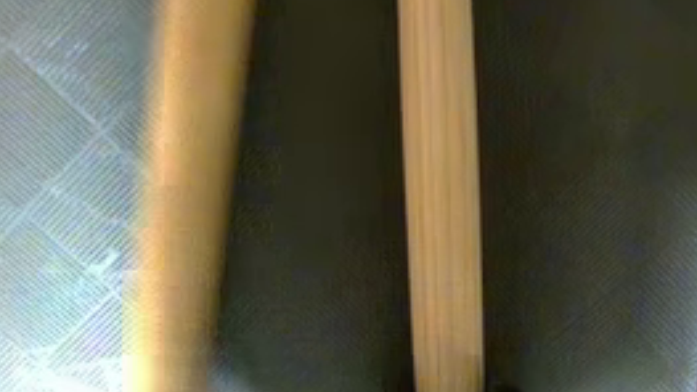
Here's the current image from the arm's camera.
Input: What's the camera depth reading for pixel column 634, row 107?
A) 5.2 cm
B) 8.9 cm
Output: B
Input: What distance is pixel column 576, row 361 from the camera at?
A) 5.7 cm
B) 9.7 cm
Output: B
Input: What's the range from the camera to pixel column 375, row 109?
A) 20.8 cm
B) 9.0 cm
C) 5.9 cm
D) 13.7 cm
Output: B
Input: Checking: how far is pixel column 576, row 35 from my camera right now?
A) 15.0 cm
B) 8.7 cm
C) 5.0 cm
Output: B
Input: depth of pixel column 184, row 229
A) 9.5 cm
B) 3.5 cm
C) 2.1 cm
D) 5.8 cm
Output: A
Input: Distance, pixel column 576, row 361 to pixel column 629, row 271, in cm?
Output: 1.2 cm.
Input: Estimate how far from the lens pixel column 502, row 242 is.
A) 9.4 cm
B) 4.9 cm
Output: A
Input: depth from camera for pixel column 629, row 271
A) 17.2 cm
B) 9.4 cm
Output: B
